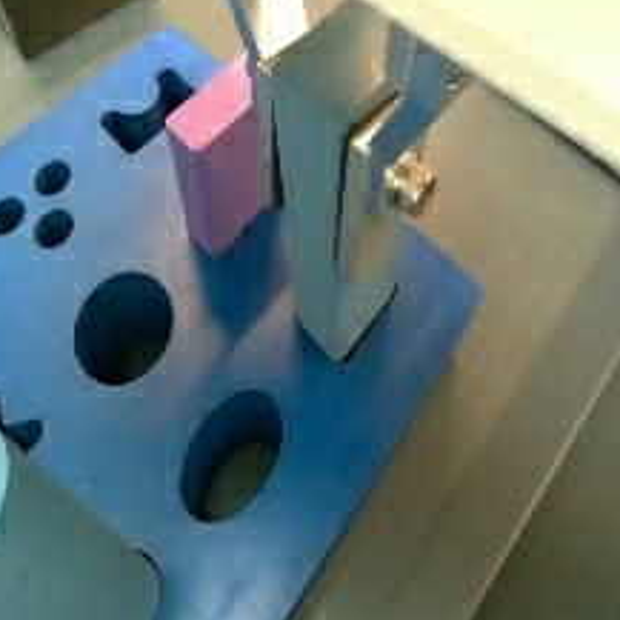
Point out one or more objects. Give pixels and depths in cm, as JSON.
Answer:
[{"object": "board", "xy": [110, 370], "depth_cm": 22.4}]

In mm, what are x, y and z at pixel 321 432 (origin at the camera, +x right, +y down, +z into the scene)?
(4, 36, 176)

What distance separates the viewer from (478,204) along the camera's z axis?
296 millimetres

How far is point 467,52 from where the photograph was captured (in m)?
0.070

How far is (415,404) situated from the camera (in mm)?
183

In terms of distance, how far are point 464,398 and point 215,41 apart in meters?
0.279

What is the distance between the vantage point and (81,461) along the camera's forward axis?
0.167 metres

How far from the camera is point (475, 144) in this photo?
319 mm

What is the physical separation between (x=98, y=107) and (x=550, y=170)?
0.959 feet

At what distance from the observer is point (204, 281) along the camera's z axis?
0.203 m

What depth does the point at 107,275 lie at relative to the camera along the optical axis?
0.661ft

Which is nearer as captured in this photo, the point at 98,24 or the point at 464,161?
the point at 464,161

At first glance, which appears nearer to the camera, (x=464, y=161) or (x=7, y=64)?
(x=464, y=161)

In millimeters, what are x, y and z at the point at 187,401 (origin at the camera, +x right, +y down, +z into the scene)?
(-50, 28, 179)

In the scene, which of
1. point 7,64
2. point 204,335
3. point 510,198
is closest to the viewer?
point 204,335

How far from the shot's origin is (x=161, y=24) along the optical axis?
365 mm

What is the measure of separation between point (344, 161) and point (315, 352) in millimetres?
80

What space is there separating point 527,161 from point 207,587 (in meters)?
0.288
